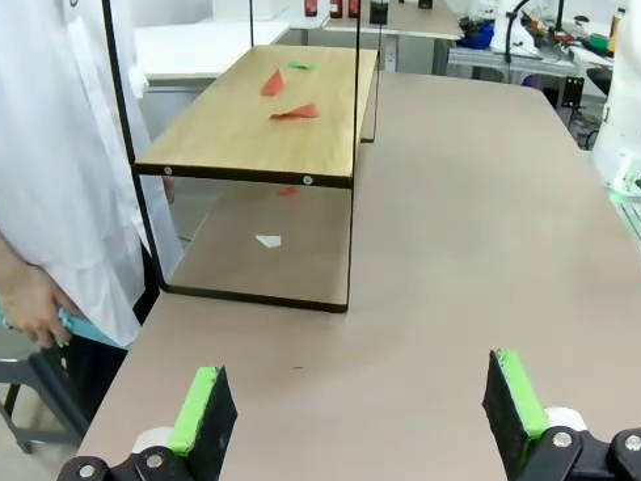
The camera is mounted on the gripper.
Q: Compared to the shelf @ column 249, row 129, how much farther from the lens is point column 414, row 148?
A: 31.8 centimeters
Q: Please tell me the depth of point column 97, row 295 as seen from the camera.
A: 65.7 centimeters
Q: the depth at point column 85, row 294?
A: 63.7 centimeters
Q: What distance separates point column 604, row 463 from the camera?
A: 8.4 centimeters
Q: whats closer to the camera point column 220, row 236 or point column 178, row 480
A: Point column 178, row 480
